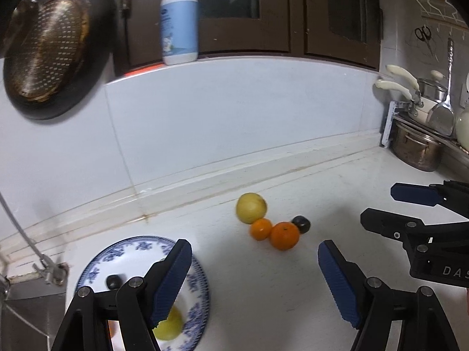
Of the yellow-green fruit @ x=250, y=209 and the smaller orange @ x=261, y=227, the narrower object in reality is the smaller orange.
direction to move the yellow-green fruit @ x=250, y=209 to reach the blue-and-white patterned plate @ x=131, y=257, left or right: left
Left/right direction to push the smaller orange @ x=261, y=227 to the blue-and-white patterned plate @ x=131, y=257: left.
